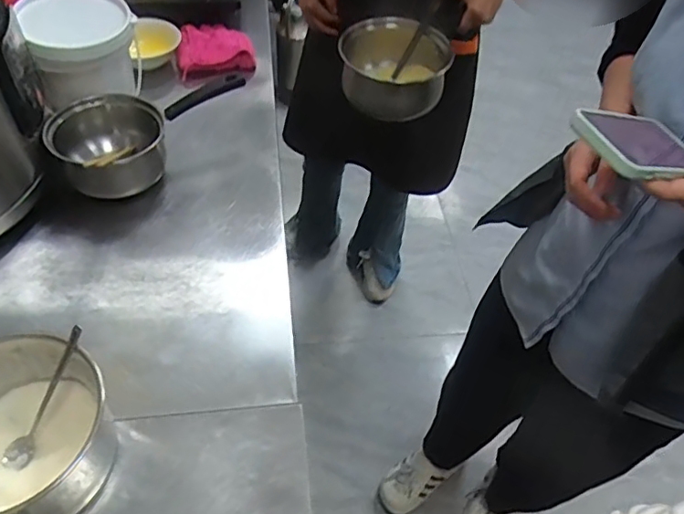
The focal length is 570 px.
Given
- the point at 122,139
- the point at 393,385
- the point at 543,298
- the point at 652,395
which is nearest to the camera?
the point at 652,395

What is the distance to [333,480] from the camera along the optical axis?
4.703 ft

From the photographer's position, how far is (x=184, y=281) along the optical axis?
81.9cm

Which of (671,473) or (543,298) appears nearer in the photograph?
(543,298)

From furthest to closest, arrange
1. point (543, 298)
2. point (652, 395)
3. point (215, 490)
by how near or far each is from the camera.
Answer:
1. point (543, 298)
2. point (652, 395)
3. point (215, 490)

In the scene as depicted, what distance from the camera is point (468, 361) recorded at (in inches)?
48.42

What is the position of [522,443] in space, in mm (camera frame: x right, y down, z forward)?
(420, 433, 1333)

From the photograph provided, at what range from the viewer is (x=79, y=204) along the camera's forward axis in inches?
36.28

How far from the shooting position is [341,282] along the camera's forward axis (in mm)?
1843

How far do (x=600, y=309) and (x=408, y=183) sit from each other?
724 mm

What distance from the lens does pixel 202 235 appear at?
2.963 ft

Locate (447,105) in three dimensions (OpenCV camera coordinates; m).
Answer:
(0.226, -0.326, 1.231)

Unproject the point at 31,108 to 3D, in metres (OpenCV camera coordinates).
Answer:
(-0.442, -0.212, 0.819)

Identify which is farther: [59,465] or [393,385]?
[393,385]

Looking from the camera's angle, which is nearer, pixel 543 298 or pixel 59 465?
pixel 59 465

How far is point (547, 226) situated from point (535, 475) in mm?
810

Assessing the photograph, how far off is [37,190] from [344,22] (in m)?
0.624

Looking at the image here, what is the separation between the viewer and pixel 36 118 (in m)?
0.835

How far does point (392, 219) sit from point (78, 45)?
1.048m

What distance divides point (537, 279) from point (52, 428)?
0.670m

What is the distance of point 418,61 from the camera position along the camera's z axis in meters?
0.974

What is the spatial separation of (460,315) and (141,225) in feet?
3.745

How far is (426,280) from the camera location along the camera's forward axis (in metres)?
1.888
